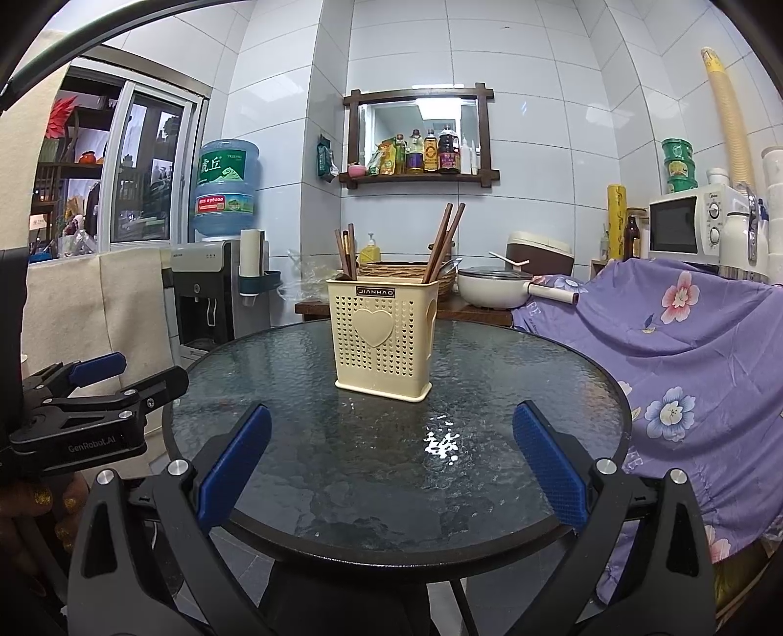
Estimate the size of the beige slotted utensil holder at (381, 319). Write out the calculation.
Real size ≈ 13.6 cm
Edges: (332, 334), (432, 341)
Size in pixels = sqrt((432 - 332)^2 + (341 - 334)^2) = 100 px
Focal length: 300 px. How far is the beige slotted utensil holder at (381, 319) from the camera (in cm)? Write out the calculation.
Distance = focal length * real size / size in pixels = 300 * 13.6 / 100 = 40.8 cm
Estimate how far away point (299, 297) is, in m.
1.119
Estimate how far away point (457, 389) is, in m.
0.431
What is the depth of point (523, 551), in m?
0.155
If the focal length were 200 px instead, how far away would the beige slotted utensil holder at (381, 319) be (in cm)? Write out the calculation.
Distance = focal length * real size / size in pixels = 200 * 13.6 / 100 = 27.2 cm
